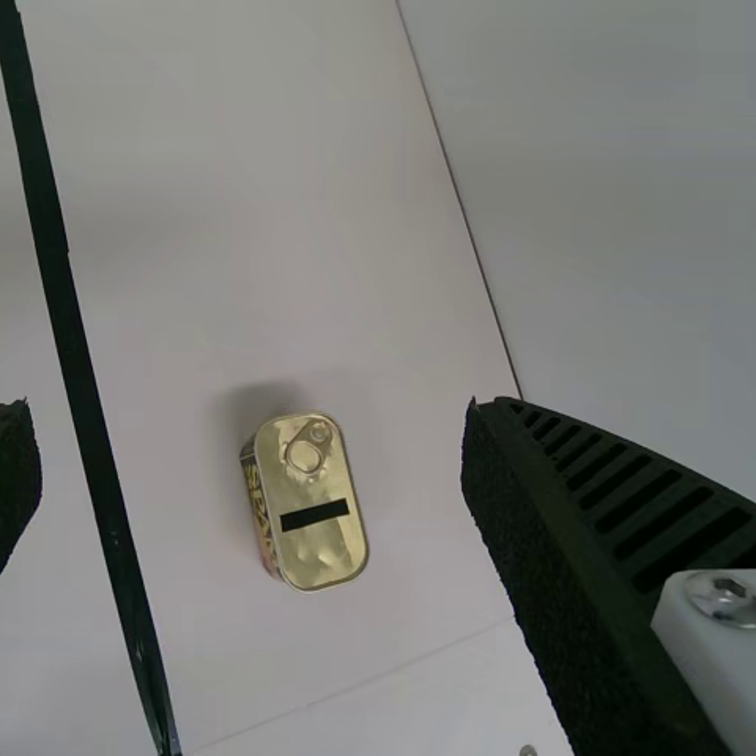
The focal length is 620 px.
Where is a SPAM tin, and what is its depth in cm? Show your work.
Location: (322, 552)
Endpoints: (282, 415), (324, 588)
Size in the image = √((324 - 282)² + (588 - 415)²) = 178 px
Actual size ≈ 10.1 cm
Distance = focal length × actual size / size in the image = 620 × 10.1 / 178 = 35.2 cm
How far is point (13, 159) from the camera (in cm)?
39.7
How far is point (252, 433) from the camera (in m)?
0.407
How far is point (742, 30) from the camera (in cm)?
29.5
